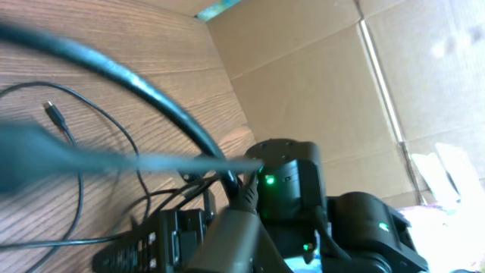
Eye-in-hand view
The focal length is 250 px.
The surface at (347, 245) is 0.297 m above the tabletop.
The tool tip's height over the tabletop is 0.285 m.
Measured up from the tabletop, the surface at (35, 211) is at 0.000 m.
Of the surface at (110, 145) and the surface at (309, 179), the surface at (309, 179) is higher.
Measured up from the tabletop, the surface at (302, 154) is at 0.284 m.
